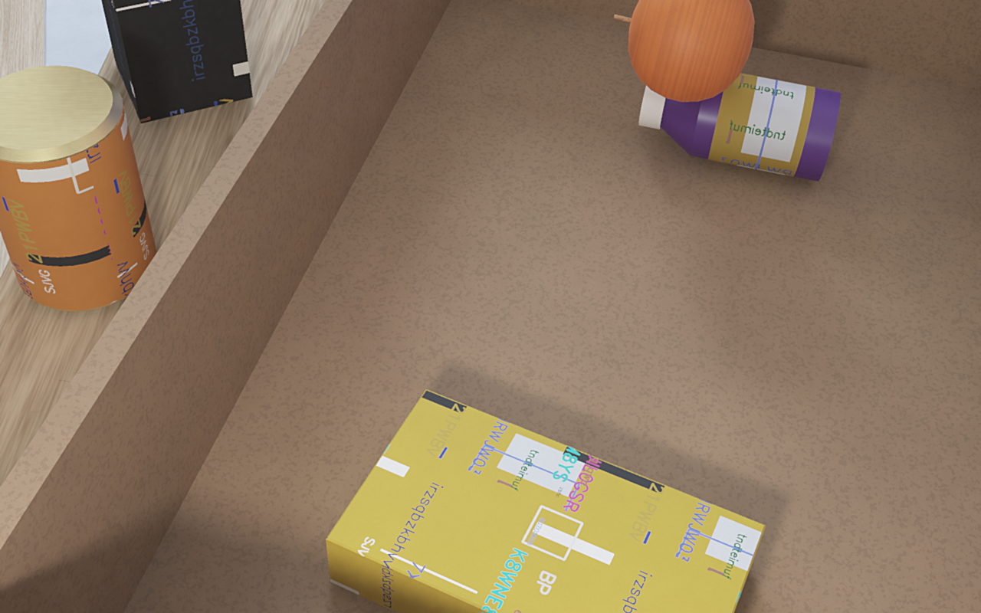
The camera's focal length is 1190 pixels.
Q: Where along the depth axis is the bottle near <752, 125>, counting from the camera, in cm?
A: 69.1
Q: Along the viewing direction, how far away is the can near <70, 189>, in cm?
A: 56.8
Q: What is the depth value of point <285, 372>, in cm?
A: 60.4
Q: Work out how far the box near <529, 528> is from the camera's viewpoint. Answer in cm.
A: 50.4
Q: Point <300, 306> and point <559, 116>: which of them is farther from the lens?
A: point <559, 116>
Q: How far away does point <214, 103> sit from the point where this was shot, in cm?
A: 75.1
